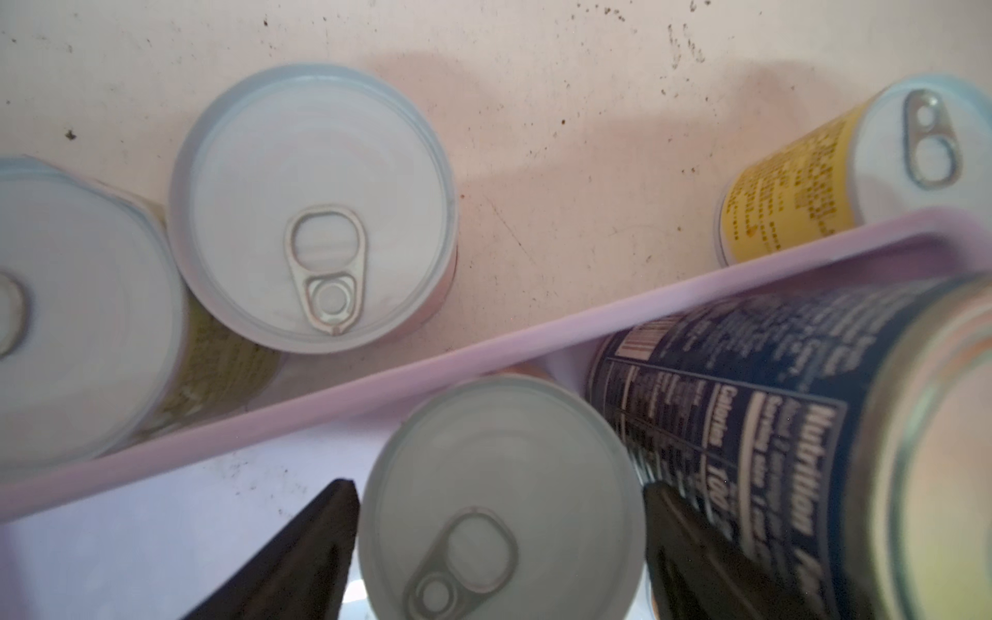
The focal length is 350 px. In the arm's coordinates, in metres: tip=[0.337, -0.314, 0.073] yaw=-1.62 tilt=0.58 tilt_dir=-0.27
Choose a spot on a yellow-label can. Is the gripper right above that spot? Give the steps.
Yellow-label can: at (859, 172)
Going straight down, the gripper lands at: (497, 500)
Error right in the image ≈ 0.125 m
Error up in the image ≈ 0.093 m
Image right, in the arm's axes = (cos(yaw), sin(yaw)) = (cos(-1.62), sin(-1.62)) = (-0.049, -0.999)
Image up, in the arm's axes = (-sin(yaw), cos(yaw)) = (0.999, -0.049)
Move = error right · image right + error up · image up = 0.125 · (-0.049, -0.999) + 0.093 · (0.999, -0.049) = (0.087, -0.129) m
New position = tip + move = (0.337, -0.314) + (0.087, -0.129) = (0.424, -0.443) m
Distance to move = √(0.087² + (-0.129)²) = 0.156 m
Lined up (within 0.02 m)? 0.156 ≥ 0.02, so no
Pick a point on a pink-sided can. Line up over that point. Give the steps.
Pink-sided can: at (314, 210)
Going straight down, the gripper lands at: (497, 500)
Error right in the image ≈ -0.050 m
Error up in the image ≈ 0.075 m
Image right, in the arm's axes = (cos(yaw), sin(yaw)) = (cos(-1.62), sin(-1.62)) = (-0.049, -0.999)
Image up, in the arm's axes = (-sin(yaw), cos(yaw)) = (0.999, -0.049)
Move = error right · image right + error up · image up = -0.050 · (-0.049, -0.999) + 0.075 · (0.999, -0.049) = (0.077, 0.046) m
New position = tip + move = (0.337, -0.314) + (0.077, 0.046) = (0.414, -0.268) m
Distance to move = √(0.077² + 0.046²) = 0.090 m
Lined up before moving (within 0.02 m)? 0.090 ≥ 0.02, so no
